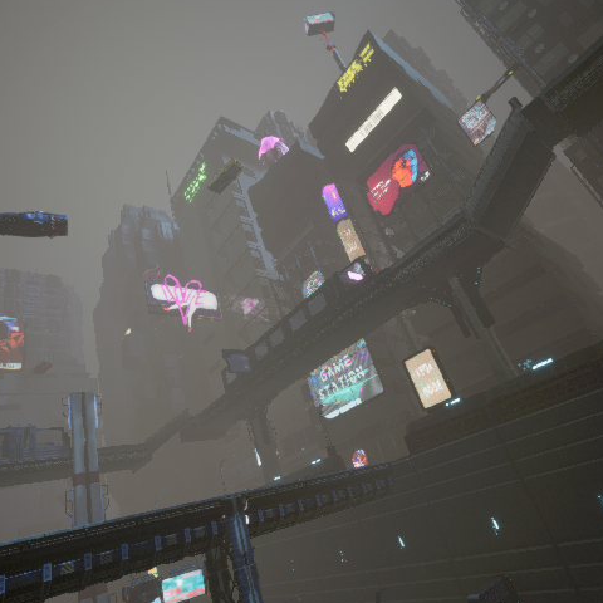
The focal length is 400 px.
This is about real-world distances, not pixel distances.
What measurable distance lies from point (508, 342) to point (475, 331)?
7999mm

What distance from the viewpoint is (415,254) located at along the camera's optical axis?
2843 centimetres

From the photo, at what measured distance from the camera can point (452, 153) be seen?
40.4m

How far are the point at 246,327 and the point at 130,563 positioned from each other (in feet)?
177

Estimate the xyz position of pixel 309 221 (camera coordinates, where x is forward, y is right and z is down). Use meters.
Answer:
(54.39, 0.90, -10.44)

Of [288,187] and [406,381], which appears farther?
[288,187]

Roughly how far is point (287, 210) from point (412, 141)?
1890 cm

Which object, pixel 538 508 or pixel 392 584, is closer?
pixel 538 508

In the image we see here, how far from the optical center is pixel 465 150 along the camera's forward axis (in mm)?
47428

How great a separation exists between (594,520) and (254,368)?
28527 millimetres

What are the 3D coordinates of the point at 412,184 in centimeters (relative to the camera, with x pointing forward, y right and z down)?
(3986, 1040, -1103)

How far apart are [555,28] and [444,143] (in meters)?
10.9

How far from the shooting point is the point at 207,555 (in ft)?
61.9

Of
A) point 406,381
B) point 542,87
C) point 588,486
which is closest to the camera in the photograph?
point 588,486

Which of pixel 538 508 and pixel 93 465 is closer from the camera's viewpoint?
pixel 538 508

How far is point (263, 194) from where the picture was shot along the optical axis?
6086 cm

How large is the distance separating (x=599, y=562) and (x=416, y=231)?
30067 millimetres

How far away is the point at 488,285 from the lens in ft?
115

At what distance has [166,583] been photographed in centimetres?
2199

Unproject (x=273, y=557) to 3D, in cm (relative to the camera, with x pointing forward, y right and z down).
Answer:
(3446, -258, 2294)

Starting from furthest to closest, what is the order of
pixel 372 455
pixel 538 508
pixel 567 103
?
1. pixel 372 455
2. pixel 567 103
3. pixel 538 508

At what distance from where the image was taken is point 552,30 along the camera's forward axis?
3359cm

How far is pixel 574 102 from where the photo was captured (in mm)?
23904
